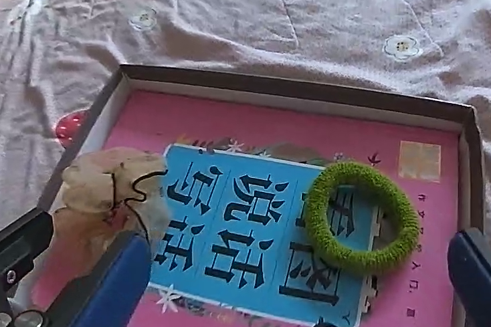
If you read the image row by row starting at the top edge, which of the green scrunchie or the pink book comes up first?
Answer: The green scrunchie.
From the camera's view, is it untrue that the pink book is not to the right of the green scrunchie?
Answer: No.
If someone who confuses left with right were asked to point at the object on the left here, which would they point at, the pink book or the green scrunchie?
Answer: The green scrunchie.
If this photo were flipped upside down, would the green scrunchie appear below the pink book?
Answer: Yes.
